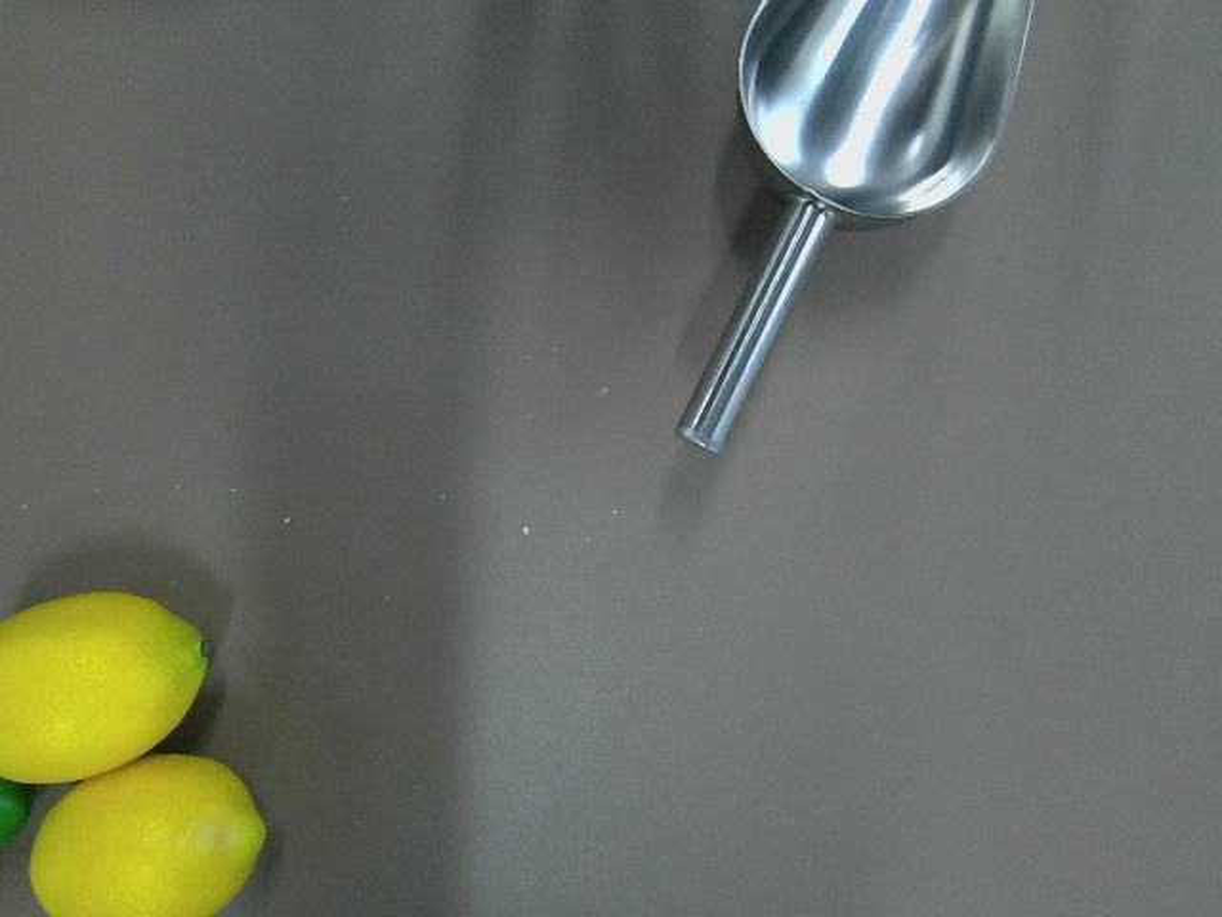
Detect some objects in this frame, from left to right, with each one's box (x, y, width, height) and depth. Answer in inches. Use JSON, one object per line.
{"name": "yellow lemon", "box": [0, 592, 210, 191], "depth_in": 12.3}
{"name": "green lime", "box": [0, 778, 32, 70], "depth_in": 13.4}
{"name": "yellow lemon", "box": [31, 755, 234, 162], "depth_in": 12.4}
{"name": "metal scoop", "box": [676, 0, 357, 453], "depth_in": 12.8}

